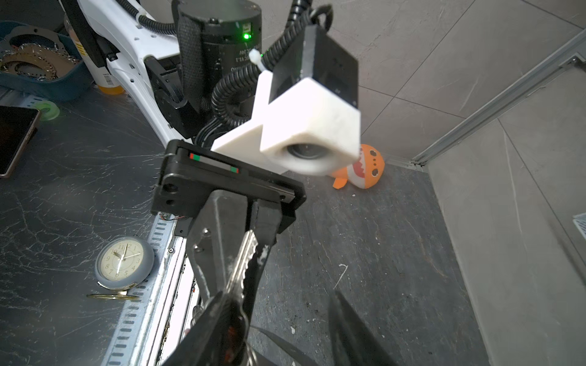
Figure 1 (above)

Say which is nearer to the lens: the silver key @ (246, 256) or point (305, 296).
silver key @ (246, 256)
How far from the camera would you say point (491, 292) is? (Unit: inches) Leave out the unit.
21.6
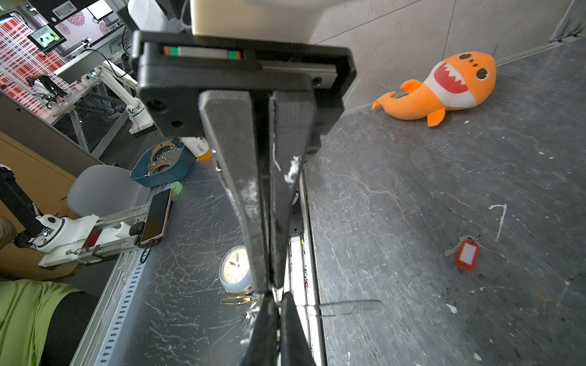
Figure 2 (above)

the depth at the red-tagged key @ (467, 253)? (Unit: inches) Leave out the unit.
12.8
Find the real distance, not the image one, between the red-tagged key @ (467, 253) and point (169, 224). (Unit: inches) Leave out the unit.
27.1
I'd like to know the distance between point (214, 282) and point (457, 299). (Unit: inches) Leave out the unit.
17.2
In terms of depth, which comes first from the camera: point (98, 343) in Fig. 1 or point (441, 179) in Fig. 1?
point (98, 343) in Fig. 1
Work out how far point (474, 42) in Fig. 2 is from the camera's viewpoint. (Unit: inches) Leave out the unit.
22.0
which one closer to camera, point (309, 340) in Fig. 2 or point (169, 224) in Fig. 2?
point (309, 340) in Fig. 2
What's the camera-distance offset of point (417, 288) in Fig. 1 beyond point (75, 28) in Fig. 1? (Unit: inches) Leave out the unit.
9.8
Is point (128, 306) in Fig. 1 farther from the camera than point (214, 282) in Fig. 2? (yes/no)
no
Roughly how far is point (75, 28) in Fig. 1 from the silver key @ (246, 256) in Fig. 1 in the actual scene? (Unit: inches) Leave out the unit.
16.2
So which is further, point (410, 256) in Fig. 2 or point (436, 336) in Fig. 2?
point (410, 256) in Fig. 2
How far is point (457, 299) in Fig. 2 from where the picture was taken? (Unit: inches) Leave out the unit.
11.9
